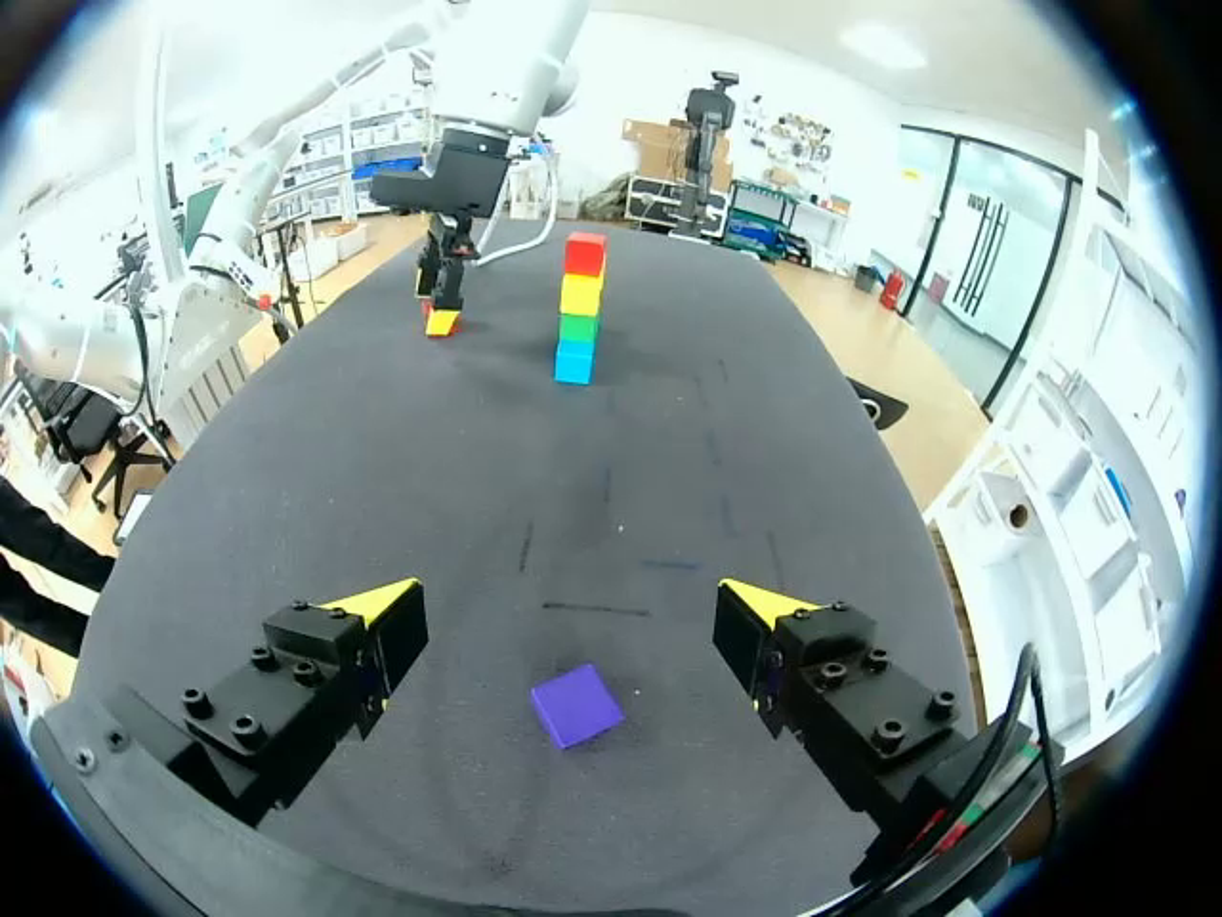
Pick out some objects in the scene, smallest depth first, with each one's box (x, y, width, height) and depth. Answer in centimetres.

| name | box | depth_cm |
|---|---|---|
| yellow block | [720, 579, 105, 51] | 8.2 |
| yellow block | [319, 577, 103, 50] | 8.7 |
| purple block | [531, 663, 93, 86] | 14.3 |
| red block | [565, 231, 40, 46] | 29.7 |
| yellow block | [559, 275, 44, 42] | 31.4 |
| green block | [559, 315, 41, 27] | 33.1 |
| blue block | [554, 352, 40, 34] | 34.5 |
| cardboard box | [622, 120, 111, 71] | 318.0 |

